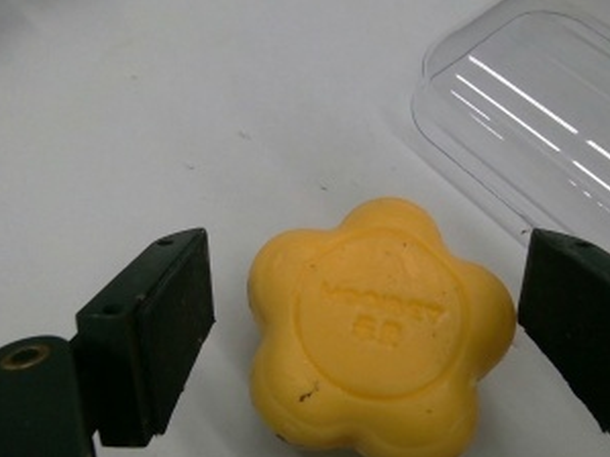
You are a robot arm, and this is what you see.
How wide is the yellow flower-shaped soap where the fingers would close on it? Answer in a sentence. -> Measured across, the yellow flower-shaped soap comes to 5.8 centimeters.
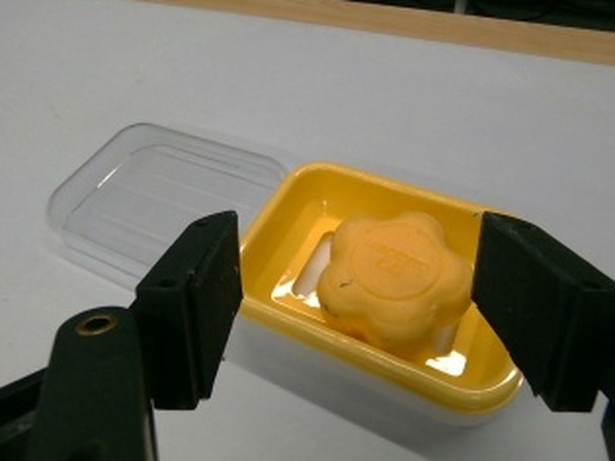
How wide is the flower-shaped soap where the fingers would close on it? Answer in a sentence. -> Measured across, the flower-shaped soap comes to 5.9 centimeters.
